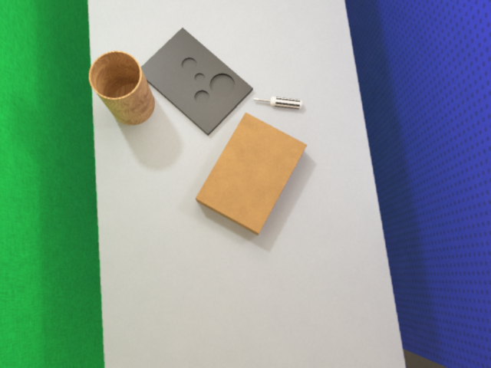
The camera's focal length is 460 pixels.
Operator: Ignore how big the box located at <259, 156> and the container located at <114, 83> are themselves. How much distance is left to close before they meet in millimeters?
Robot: 182 mm
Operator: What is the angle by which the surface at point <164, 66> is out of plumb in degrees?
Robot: 90°
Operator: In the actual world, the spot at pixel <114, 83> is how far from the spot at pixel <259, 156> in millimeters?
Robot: 346 mm
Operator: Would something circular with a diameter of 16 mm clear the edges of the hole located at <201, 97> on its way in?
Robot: Yes
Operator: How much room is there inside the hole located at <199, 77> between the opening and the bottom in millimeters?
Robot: 5 mm
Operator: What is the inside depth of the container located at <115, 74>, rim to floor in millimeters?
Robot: 144 mm
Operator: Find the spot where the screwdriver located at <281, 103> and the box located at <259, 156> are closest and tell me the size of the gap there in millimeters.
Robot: 44 mm
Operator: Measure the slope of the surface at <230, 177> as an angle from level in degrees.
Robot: 0°
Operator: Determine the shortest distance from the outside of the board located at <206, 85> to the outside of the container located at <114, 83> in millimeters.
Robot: 11 mm
